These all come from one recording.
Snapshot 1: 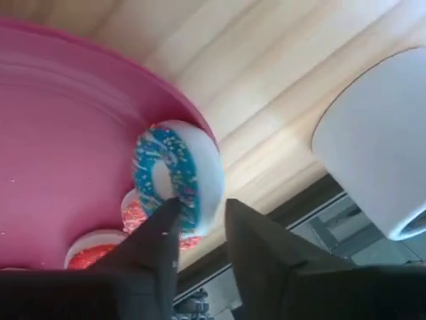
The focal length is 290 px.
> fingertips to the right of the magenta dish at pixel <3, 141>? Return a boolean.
true
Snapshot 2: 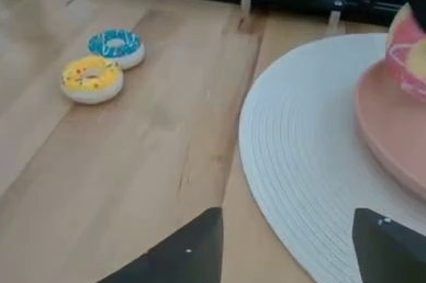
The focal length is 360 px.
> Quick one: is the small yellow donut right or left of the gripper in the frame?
left
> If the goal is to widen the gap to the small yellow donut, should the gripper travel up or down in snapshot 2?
down
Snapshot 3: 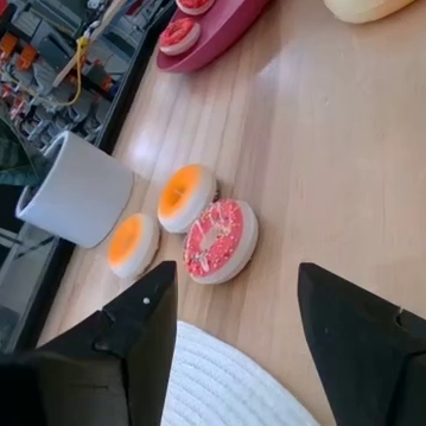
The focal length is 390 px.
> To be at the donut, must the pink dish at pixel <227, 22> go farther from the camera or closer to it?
closer
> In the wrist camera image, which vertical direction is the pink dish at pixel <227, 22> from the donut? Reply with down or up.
up
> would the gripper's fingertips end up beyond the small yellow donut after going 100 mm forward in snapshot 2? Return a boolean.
false
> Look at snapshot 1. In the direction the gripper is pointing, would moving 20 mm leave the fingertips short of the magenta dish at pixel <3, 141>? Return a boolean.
false
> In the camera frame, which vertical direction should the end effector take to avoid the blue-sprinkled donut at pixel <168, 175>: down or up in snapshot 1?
down
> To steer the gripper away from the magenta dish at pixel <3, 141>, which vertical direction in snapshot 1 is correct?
down
